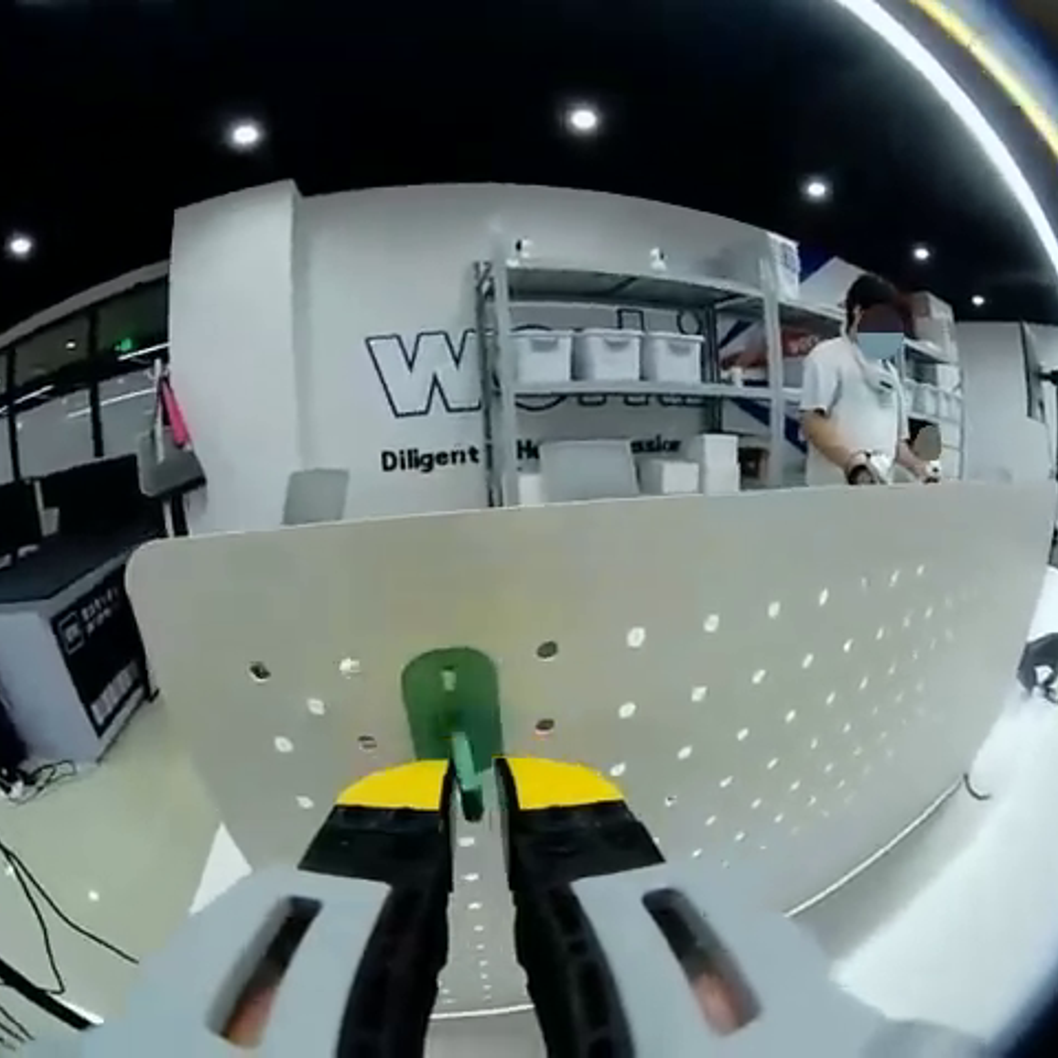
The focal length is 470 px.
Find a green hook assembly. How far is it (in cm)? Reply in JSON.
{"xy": [455, 710], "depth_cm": 12.0}
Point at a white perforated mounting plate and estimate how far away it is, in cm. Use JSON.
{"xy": [743, 640], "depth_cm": 12.7}
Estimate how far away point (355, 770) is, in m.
0.126
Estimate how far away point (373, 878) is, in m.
0.059
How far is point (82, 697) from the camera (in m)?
1.323
